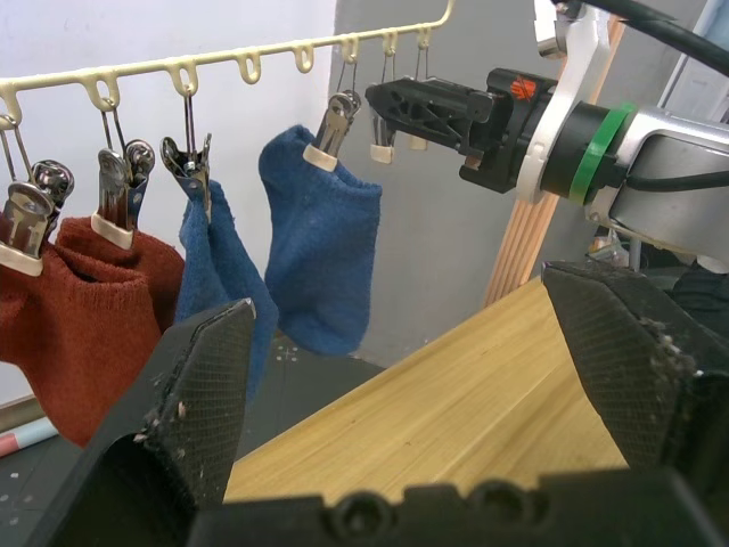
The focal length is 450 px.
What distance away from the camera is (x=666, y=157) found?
0.188 metres

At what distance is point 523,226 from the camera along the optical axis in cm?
49.6

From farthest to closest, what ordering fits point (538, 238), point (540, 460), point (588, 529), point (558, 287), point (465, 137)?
point (538, 238) > point (540, 460) > point (465, 137) > point (558, 287) > point (588, 529)

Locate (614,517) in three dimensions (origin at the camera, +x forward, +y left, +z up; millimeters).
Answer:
(48, -27, -27)

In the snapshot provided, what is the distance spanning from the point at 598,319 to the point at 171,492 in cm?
7.7

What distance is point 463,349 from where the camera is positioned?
42.5cm

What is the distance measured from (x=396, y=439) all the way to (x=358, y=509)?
0.289 m

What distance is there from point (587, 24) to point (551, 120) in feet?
0.146

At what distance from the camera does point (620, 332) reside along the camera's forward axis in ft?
0.244

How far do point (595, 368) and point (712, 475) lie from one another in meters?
0.026

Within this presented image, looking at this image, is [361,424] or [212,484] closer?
[212,484]

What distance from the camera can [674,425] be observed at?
0.209 ft

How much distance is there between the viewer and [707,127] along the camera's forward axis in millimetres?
181

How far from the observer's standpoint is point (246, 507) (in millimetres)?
57

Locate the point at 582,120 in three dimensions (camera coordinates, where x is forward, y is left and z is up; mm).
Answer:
(202, -99, 68)

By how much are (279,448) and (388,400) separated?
0.094 meters

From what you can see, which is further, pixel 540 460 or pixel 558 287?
pixel 540 460

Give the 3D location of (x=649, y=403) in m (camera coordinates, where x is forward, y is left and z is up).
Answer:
(0.068, -0.044, -0.021)

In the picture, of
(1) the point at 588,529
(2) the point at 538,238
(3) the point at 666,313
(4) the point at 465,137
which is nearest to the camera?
(1) the point at 588,529

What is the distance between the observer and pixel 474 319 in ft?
1.549

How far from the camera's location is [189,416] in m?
0.069

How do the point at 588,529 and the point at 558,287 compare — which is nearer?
the point at 588,529

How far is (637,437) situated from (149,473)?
0.075 metres
